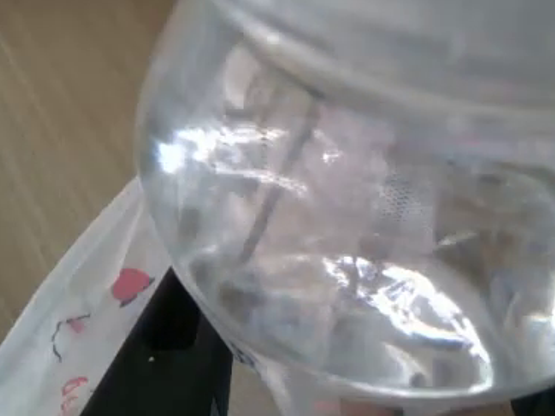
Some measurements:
* **distance camera to the surface at [83, 142]:** 458 millimeters
* **distance the surface at [55, 106] to the surface at [112, 151]:** 74 millimeters
* **lens-to-surface at [114, 149] distance:** 457 millimeters
